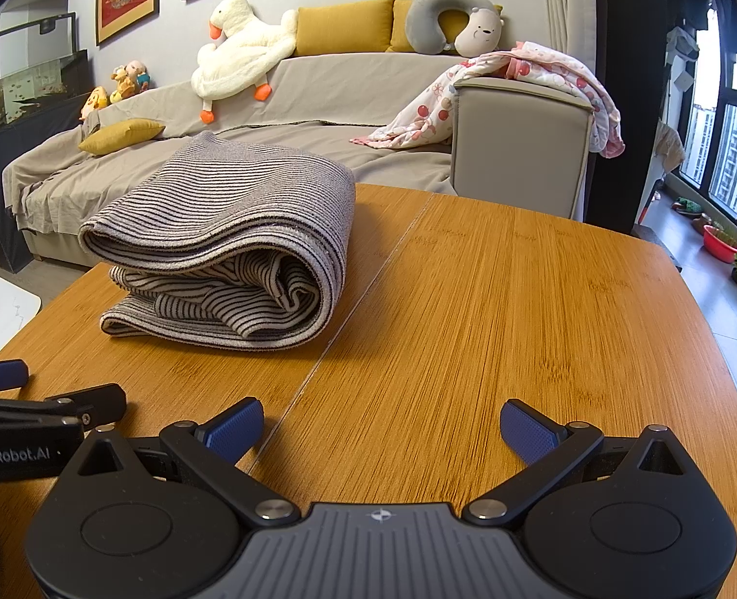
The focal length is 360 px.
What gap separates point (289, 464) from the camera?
0.14 m

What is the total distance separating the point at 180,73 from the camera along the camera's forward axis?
4.725 feet

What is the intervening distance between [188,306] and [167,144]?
4.453 feet

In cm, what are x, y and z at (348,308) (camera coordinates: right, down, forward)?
(-1.2, 0.5, 21.7)

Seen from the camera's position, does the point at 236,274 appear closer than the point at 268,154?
Yes

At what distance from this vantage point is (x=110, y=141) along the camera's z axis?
1209 millimetres

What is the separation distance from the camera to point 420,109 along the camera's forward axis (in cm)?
77.2

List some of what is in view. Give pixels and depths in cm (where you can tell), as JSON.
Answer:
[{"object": "floral blanket", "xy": [546, 69], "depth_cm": 54.6}, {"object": "table", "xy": [498, 303], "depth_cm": 21.9}, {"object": "grey covered sofa", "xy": [280, 137]}, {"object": "plush goose", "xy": [240, 51], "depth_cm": 116.7}]

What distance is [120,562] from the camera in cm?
3.5

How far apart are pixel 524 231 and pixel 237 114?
4.467 feet

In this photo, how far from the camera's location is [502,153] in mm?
555

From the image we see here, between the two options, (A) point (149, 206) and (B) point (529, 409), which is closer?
(B) point (529, 409)

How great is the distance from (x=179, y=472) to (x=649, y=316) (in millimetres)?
288

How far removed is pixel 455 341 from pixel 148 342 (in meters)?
0.18

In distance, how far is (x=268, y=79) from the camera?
3.870 feet

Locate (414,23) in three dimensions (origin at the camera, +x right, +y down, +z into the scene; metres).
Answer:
(0.142, -0.929, 0.949)

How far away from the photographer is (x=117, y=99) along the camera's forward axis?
59.75 inches

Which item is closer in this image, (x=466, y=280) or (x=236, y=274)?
(x=236, y=274)
